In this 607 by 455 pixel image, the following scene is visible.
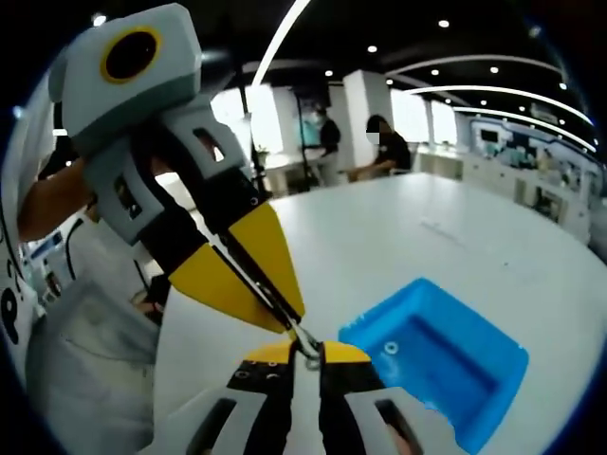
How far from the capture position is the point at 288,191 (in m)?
2.394

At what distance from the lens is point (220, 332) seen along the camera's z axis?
0.235m

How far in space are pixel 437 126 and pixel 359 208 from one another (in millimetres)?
5196

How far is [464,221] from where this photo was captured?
40.5 centimetres

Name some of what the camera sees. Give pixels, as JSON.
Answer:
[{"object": "tweezers", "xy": [303, 338]}]

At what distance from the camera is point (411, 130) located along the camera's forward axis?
3.584 metres

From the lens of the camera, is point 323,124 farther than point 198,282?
Yes

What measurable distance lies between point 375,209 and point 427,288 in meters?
0.380

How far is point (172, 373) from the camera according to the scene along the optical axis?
171 millimetres

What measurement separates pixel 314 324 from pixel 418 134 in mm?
5065

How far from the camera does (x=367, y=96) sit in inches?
108.67

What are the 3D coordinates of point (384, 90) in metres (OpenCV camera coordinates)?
(1.485, -2.888, 2.778)

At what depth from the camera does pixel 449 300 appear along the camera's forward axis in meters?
0.164

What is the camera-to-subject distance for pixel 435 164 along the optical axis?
232.4 cm

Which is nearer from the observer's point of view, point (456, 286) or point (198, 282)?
point (198, 282)

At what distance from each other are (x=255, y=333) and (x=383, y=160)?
188.2 centimetres

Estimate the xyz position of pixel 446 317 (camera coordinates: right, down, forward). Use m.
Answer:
(0.152, 0.080, 0.168)

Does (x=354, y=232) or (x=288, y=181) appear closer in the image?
(x=354, y=232)
